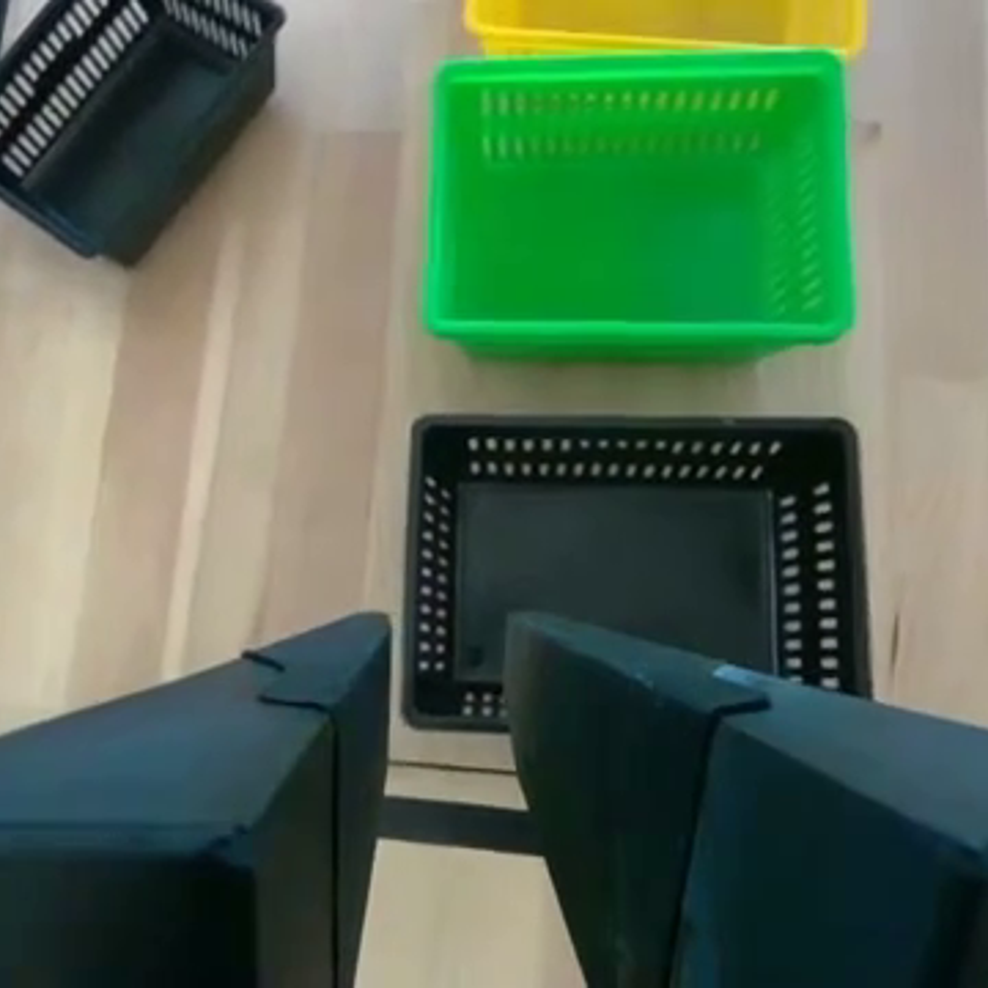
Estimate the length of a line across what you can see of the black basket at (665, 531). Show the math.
True size ~ 16.6 cm
Edge pixels: (407, 573), (863, 573)
Size in pixels = 863 - 407 = 456 px
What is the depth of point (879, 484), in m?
0.43
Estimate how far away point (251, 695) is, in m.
0.07
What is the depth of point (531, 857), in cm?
40.6
